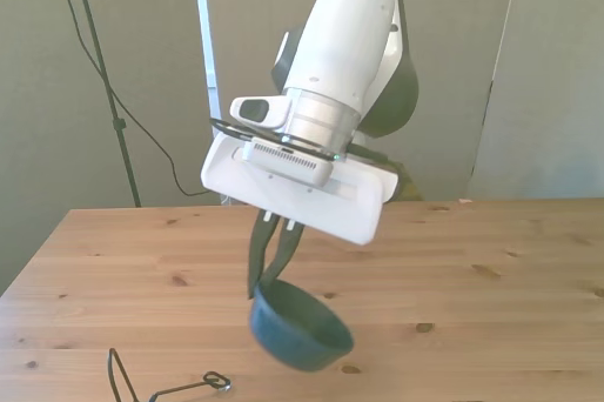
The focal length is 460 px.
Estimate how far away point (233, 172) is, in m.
0.496
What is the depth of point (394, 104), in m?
0.540
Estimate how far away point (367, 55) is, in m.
0.445
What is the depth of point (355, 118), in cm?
46.4
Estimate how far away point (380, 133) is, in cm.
56.5
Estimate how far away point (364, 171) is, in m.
0.460
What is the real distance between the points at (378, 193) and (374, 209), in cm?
1.7
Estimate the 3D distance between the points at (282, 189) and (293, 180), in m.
0.015
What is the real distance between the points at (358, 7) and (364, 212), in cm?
19.5
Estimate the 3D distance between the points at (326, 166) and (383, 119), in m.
0.131
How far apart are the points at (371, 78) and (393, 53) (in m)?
0.147
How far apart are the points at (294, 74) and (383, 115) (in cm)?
13.6
